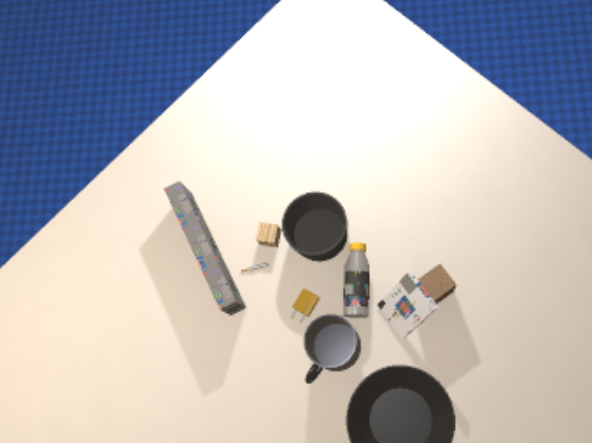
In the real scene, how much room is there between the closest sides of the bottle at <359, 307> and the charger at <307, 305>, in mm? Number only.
47
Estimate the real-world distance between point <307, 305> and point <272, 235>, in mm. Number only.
147
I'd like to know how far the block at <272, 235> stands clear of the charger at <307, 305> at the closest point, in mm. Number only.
97
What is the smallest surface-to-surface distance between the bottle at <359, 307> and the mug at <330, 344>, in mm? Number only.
10
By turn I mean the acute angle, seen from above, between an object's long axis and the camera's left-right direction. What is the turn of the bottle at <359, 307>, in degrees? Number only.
87
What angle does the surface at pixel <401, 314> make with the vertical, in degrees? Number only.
37
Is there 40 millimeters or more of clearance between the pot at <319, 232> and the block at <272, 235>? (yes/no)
no
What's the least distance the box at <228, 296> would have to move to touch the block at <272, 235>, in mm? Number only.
75
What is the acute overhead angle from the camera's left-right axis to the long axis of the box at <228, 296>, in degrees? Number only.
64
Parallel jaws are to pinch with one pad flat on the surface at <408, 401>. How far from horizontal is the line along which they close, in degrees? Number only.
89
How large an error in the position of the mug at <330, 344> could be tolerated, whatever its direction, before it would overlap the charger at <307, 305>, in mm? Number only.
31
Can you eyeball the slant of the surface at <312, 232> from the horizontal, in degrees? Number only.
0
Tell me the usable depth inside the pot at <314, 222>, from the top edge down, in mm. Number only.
75
